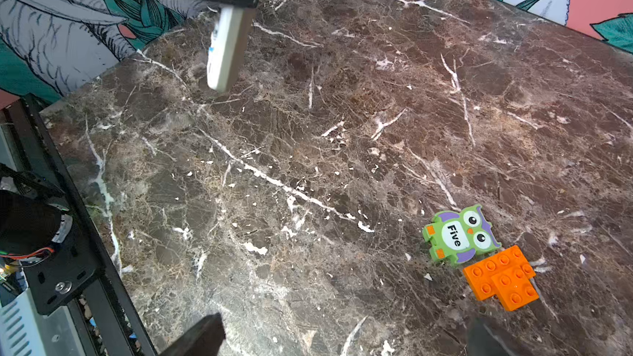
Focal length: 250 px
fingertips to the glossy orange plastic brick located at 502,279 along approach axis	4.5 inches
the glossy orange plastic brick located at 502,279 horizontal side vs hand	Right
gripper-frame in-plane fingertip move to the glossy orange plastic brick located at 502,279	Right by 6.2 inches / down by 3.8 inches
